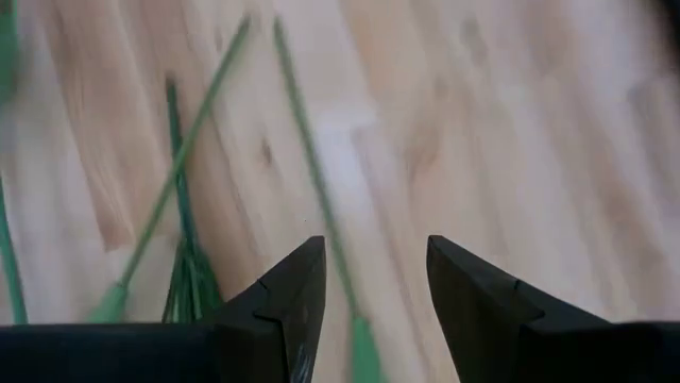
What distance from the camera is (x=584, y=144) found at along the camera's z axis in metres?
0.228

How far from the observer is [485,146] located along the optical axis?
22.2 centimetres

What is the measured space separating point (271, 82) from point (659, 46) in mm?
270

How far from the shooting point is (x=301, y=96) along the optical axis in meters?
0.213

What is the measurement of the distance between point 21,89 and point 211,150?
114 millimetres

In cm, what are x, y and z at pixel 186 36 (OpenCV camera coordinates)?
(-9.7, -9.6, 20.9)

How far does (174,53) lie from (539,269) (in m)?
0.265

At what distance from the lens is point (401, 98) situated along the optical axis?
0.219 m

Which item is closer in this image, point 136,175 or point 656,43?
point 136,175

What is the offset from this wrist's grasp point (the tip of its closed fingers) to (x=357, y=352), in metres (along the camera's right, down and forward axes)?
(-0.003, 0.075, 0.092)

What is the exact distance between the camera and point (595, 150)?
22.9cm

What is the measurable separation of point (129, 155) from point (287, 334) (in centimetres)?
18.6

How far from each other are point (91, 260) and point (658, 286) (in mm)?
353

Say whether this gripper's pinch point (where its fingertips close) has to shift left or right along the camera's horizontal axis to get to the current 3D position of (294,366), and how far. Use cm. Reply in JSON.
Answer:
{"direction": "left", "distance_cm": 2.1}

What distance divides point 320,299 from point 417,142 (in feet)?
0.482

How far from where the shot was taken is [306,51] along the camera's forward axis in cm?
21.6

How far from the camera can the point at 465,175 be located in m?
0.219

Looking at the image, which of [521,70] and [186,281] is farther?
[521,70]

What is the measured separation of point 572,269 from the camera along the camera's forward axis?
220 millimetres

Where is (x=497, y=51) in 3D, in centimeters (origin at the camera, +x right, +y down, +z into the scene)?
(10.2, -9.5, 22.8)

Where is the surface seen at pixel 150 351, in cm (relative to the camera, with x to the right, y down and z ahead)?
(-2.0, 1.6, 3.4)

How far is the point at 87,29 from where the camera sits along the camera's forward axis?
0.669 ft

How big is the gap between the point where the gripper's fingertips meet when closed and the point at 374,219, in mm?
102

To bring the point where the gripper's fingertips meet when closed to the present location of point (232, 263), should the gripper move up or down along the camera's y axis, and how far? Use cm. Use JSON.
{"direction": "down", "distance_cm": 2.2}

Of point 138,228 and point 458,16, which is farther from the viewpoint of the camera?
point 458,16
